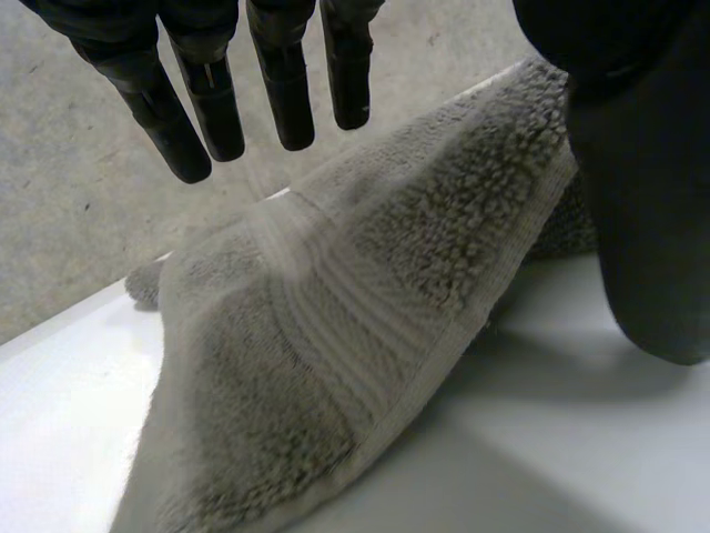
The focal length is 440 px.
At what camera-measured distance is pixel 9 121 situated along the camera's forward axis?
19.71 inches

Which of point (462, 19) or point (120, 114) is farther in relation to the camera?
point (462, 19)

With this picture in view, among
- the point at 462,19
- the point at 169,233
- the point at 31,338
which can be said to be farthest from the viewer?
the point at 462,19

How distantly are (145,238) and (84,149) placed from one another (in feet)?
0.425

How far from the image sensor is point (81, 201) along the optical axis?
545 millimetres

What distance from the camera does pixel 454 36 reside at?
798 millimetres

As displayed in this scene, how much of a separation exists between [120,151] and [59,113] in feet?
0.246

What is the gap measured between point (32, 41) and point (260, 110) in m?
0.273

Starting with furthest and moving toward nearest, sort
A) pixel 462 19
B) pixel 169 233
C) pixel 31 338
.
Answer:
pixel 462 19 > pixel 169 233 > pixel 31 338

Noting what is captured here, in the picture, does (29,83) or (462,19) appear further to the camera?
(462,19)

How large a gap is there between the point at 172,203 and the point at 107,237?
0.093m

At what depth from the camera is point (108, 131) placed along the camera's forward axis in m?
0.549

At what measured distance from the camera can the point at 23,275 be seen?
1.721ft

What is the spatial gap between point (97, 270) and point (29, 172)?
5.38 inches

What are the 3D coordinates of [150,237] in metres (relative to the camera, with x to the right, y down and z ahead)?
(-0.279, -0.045, 0.588)

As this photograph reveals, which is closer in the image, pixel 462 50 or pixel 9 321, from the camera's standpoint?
pixel 9 321

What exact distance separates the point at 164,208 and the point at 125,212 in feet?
0.158

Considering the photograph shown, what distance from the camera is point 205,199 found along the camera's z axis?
2.029 feet

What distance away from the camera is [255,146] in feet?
2.112

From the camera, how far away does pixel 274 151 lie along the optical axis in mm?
659

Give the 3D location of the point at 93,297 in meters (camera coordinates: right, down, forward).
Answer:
(-0.333, 0.034, 0.549)

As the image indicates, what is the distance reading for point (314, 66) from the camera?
26.50 inches

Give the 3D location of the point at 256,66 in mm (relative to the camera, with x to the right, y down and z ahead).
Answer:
(-144, -297, 631)
